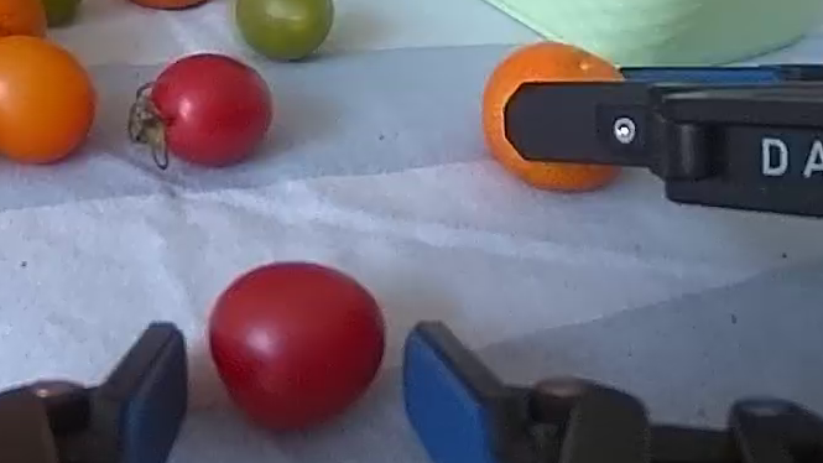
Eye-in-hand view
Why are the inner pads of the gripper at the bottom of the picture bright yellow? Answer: The inner pad that can be seen clearly is blue, not yellow.
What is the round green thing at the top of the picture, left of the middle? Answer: A small green tomato
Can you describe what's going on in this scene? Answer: Several small red, orange and green tomatoes are spread out on a pale cloth. A gripper's open jaws are on either side of a red one in the foreground, while another black gripper reaches in from the right at an orange one. Part of a light green object shows at the top right.
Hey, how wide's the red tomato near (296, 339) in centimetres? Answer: I'd say 2.9 centimetres.
